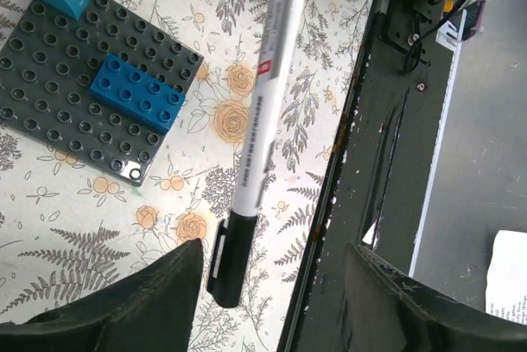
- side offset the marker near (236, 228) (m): left 0.013
